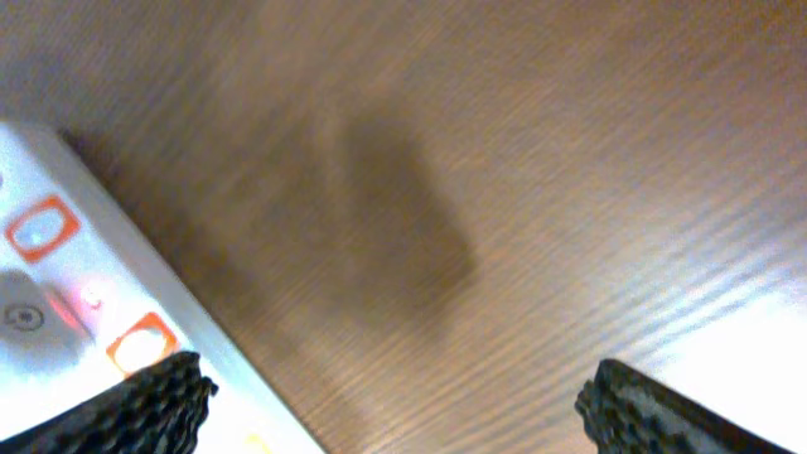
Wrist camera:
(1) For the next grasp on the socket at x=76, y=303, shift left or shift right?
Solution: I'd say left.
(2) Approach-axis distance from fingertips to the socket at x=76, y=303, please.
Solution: 0.045 metres from the fingertips.
